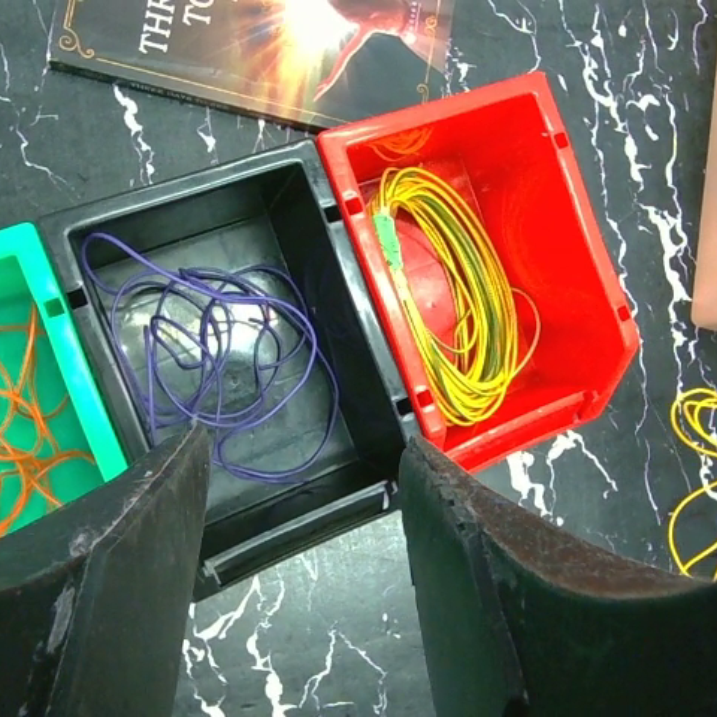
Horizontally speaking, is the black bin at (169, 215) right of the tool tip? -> no
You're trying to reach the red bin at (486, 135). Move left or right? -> For alignment with the red bin at (486, 135), the direction of travel is right.
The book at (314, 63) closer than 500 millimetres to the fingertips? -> yes
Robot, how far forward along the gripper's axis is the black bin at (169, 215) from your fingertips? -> The approach depth from the fingertips to the black bin at (169, 215) is about 150 millimetres.
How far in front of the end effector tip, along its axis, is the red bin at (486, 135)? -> In the pointing direction, the distance still to close between the jaws and the red bin at (486, 135) is 226 millimetres.
